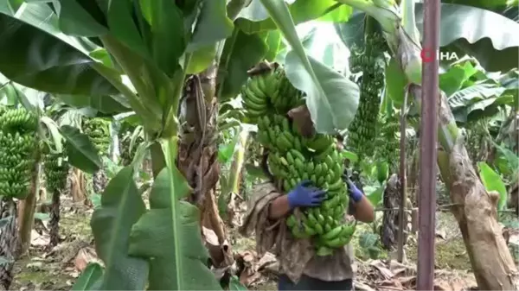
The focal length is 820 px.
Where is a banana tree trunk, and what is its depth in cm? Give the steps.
Pixel: (203, 155)
Endpoints: (195, 76), (215, 266)
Apparent size = √((215 − 195)² + (266 − 76)²) = 191 px
Real size ≈ 111.8 cm
Distance = focal length × real size / apparent size = 820 × 111.8 / 191 = 480.0 cm
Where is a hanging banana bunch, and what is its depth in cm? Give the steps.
Pixel: (300, 160)
Endpoints: (260, 75), (340, 246)
Apparent size = √((340 − 260)² + (246 − 75)²) = 189 px
Real size ≈ 103.4 cm
Distance = focal length × real size / apparent size = 820 × 103.4 / 189 = 448.6 cm
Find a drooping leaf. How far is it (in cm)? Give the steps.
Pixel: (323, 93)
Endpoints: (290, 52), (349, 123)
Apparent size = √((349 − 290)² + (123 − 52)²) = 92 px
Real size ≈ 48.1 cm
Distance = focal length × real size / apparent size = 820 × 48.1 / 92 = 428.7 cm
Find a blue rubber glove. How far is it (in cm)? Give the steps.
Pixel: (305, 195)
Endpoints: (288, 198), (325, 193)
Apparent size = √((325 − 288)² + (198 − 193)²) = 37 px
Real size ≈ 19.9 cm
Distance = focal length × real size / apparent size = 820 × 19.9 / 37 = 441.0 cm
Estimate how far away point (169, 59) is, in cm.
439.1
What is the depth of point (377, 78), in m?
5.062
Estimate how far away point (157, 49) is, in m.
4.362
